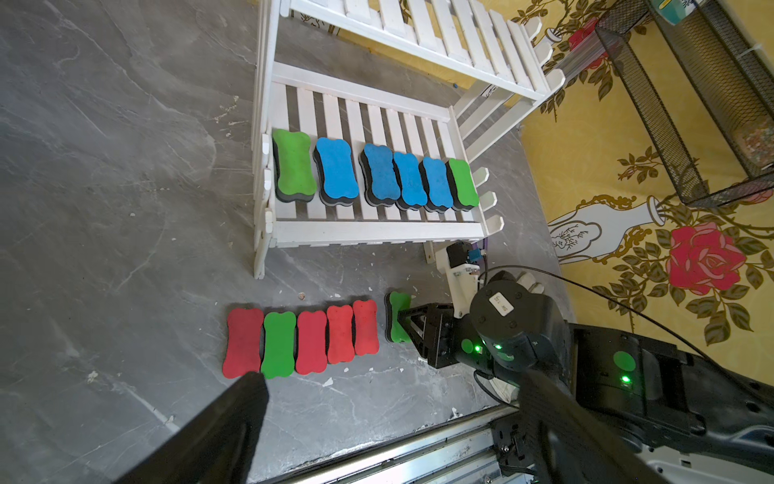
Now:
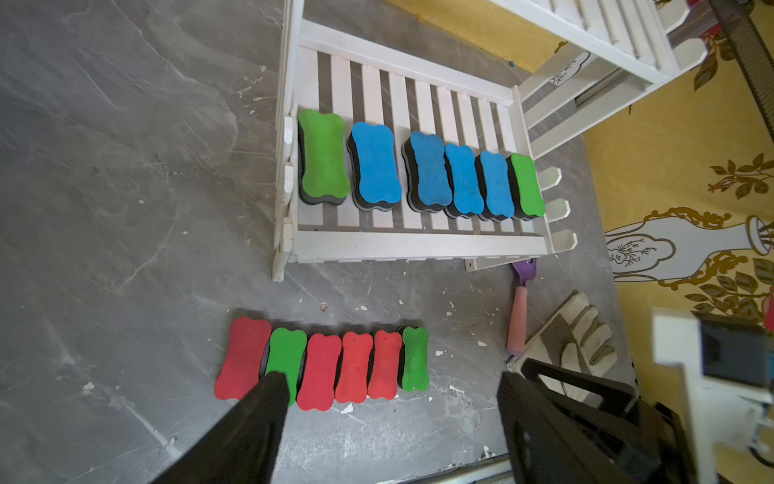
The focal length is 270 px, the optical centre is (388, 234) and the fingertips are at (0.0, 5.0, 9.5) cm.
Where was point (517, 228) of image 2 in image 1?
[458, 217]
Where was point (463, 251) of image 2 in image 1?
[413, 235]
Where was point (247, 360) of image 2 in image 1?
[246, 342]
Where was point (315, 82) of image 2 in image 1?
[284, 108]
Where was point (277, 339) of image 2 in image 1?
[270, 321]
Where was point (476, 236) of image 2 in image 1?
[423, 223]
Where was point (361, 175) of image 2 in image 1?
[325, 177]
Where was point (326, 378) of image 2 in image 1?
[318, 345]
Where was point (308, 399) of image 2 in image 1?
[305, 365]
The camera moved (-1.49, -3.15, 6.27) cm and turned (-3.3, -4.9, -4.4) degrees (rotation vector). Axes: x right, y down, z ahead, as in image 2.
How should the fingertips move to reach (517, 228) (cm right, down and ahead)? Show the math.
Match in image 1: (458, 217)
Lens distortion: small
Without the rotation = (458, 217) rotated by (3.3, 4.9, 4.4) degrees = (485, 207)
Parallax in x = 485 - 517 = -32 px
Pixels from centre = 485 - 388 = 97 px
Depth = (focal length * move right - pixels from centre * move ahead) / parallax = (270 * (-1.49) - 97 * 6.27) / (-32) = (-402.3 - 608.19) / (-32) = -1010.49 / (-32) = 31.6 cm
Right of the camera = (x - centre x) * depth / focal length = (517 - 388) * 31.6 / 270 = 15.1 cm
Down from the camera = (y - centre y) * depth / focal length = (228 - 234) * 31.6 / 270 = -0.7 cm
From the fingertips = (right, down, depth) - fingertips = (15.1, -0.7, 31.6) - (0.0, 5.0, 9.5) = (15.1, -5.7, 22.1) cm
Between the fingers? no
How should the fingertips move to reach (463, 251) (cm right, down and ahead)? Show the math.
Match in image 1: (413, 235)
Lens distortion: small
Without the rotation = (413, 235) rotated by (3.3, 4.9, 4.4) degrees = (437, 222)
Parallax in y = 222 - 251 = -29 px
Pixels from centre = 222 - 234 = -12 px
Depth = (focal length * move down - pixels from centre * move ahead) / parallax = (270 * (-3.15) - (-12) * 6.27) / (-29) = (-850.5 - (-75.24)) / (-29) = -775.26 / (-29) = 26.7 cm
Right of the camera: about 7.4 cm
Down from the camera: about 1.5 cm
From the fingertips = (right, down, depth) - fingertips = (7.4, 1.5, 26.7) - (0.0, 5.0, 9.5) = (7.4, -3.5, 17.2) cm
Between the fingers? no
